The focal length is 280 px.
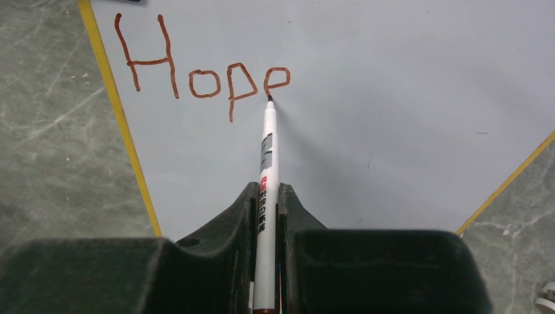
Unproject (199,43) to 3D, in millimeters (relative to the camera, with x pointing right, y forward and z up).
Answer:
(-49, 165, 66)

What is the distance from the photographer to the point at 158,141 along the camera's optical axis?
21.2cm

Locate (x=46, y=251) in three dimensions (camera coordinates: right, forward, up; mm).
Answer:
(-29, 34, -12)

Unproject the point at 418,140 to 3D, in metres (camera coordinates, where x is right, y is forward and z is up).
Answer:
(0.111, 0.231, 0.013)

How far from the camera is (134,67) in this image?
0.564ft

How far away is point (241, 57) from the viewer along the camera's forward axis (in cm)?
17.3

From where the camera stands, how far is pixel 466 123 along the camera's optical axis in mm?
223

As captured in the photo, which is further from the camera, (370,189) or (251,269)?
(370,189)

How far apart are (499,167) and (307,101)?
201 mm

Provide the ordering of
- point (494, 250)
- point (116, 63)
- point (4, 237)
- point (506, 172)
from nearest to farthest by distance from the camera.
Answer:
point (116, 63), point (506, 172), point (4, 237), point (494, 250)

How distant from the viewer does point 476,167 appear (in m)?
0.26

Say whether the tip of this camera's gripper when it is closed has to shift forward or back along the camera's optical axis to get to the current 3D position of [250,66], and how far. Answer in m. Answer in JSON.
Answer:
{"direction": "forward", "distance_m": 0.028}

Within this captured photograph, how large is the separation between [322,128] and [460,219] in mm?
223

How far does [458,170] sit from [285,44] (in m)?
0.20

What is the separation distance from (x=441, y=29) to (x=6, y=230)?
1.444ft

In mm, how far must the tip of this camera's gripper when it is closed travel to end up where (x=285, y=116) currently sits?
74

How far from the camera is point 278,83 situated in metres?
0.19

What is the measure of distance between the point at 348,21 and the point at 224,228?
0.448 ft

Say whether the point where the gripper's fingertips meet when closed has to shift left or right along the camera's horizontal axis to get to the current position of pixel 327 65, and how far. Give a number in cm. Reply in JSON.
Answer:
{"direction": "right", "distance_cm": 3.4}

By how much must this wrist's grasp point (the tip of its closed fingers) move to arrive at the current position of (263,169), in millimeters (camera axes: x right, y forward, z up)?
(-4, -2, 12)

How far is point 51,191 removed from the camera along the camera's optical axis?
12.32 inches

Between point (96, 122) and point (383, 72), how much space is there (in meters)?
0.32

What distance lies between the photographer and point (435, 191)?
28.1 cm

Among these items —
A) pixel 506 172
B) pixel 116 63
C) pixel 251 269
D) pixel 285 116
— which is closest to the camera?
pixel 251 269

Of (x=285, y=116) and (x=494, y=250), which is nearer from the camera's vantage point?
(x=285, y=116)

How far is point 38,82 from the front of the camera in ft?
1.08
